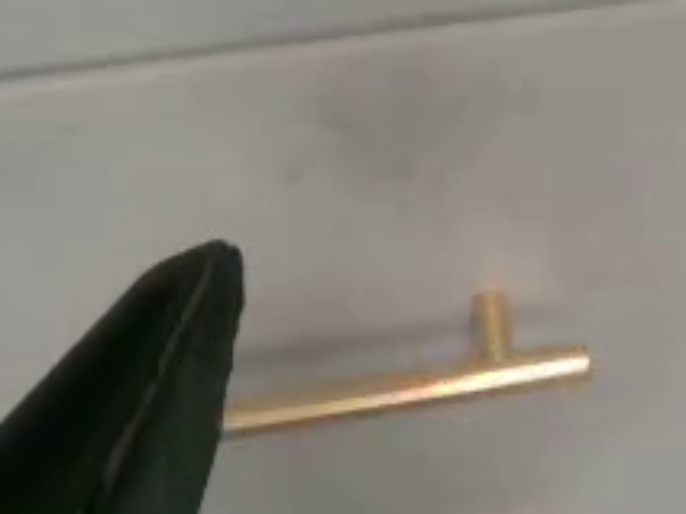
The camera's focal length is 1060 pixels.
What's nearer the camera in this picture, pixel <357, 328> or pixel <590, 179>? pixel <590, 179>
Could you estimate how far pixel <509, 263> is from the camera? 276 mm
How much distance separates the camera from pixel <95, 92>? 218 mm
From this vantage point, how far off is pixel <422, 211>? 256 mm
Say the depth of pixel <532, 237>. 268 mm
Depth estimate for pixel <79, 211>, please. 248 mm
